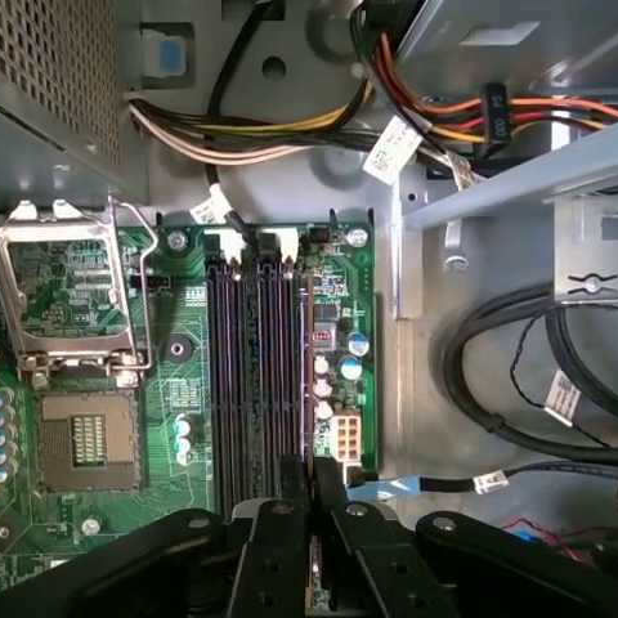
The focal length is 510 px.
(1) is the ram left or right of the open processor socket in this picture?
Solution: right
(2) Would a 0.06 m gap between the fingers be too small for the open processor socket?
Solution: no
